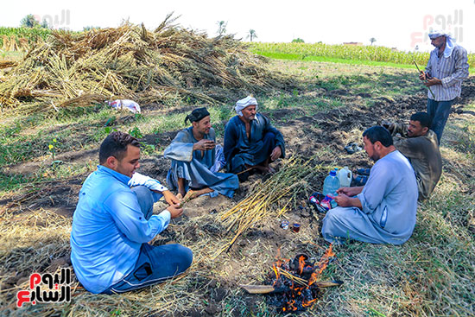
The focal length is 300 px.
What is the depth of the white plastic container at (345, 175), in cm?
393.2
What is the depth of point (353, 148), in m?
5.430
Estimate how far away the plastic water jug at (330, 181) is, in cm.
387.7
